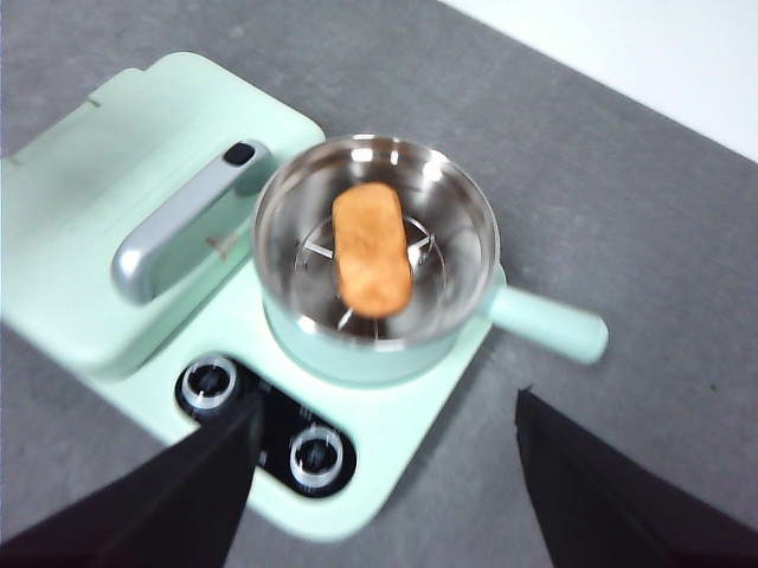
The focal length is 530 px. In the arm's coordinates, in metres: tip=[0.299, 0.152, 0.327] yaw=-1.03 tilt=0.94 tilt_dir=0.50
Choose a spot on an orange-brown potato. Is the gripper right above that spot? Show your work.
Orange-brown potato: pixel (374, 277)
Where the gripper would land: (359, 552)
Gap right in the picture ≈ 0.000 m
Gap up in the picture ≈ 0.136 m
Picture right, in the arm's axes = (cos(yaw), sin(yaw)) = (cos(-1.03), sin(-1.03)) = (0.515, -0.857)
Picture up, in the arm's axes = (-sin(yaw), cos(yaw)) = (0.857, 0.515)
Move = gap right × picture right + gap up × picture up = 0.000 × (0.515, -0.857) + 0.136 × (0.857, 0.515) = (0.117, 0.070) m
Target = tip + move = (0.299, 0.152) + (0.117, 0.070) = (0.416, 0.222) m
Distance to move = √(0.117² + 0.070²) = 0.136 m
Lined up (within 0.02 m)? 0.136 ≥ 0.02, so no
